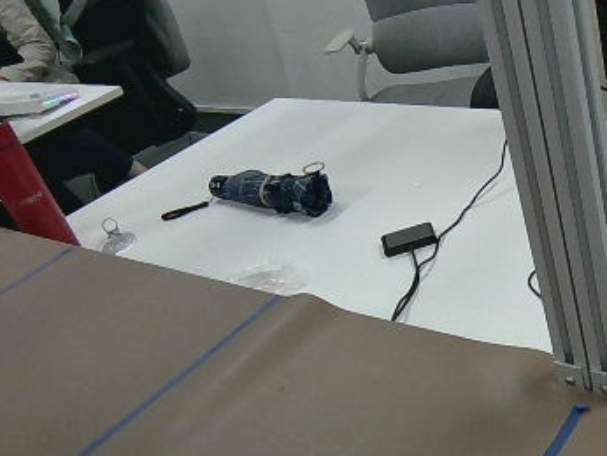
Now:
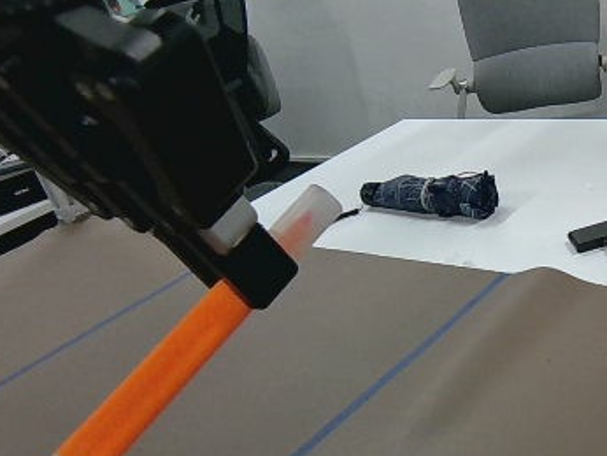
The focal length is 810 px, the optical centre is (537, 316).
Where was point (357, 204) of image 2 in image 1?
[206, 196]
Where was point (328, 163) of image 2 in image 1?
[195, 147]
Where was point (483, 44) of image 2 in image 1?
[382, 4]
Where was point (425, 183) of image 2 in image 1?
[264, 180]
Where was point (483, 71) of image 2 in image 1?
[382, 31]
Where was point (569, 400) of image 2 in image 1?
[284, 428]
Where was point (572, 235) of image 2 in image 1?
[385, 239]
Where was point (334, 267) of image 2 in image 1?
[140, 282]
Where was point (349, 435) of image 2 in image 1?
out of view
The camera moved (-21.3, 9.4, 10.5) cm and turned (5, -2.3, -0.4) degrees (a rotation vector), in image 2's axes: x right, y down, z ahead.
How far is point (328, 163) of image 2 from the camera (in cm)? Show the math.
Same point in image 1: (195, 147)
Lens distortion: small
With the camera's turn undone = (195, 147) rotated by (-5, 2.3, 0.4) degrees = (238, 220)
Parallax in x = 238 - 328 = -90 px
Pixels from centre = 238 - 537 = -299 px
Depth = (focal length * move right - pixels from centre * move ahead) / parallax = (810 * (-21.3) - (-299) * 10.5) / (-90) = (-17253 - (-3139.5)) / (-90) = -14113.5 / (-90) = 156.8 cm
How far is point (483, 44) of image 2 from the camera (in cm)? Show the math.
Same point in image 1: (382, 4)
Lens distortion: small
With the camera's turn undone = (382, 4) rotated by (-5, 2.3, 0.4) degrees = (421, 84)
Parallax in x = 421 - 483 = -62 px
Pixels from centre = 421 - 537 = -116 px
Depth = (focal length * move right - pixels from centre * move ahead) / parallax = (810 * (-21.3) - (-116) * 10.5) / (-62) = (-17253 - (-1218)) / (-62) = -16035 / (-62) = 258.6 cm
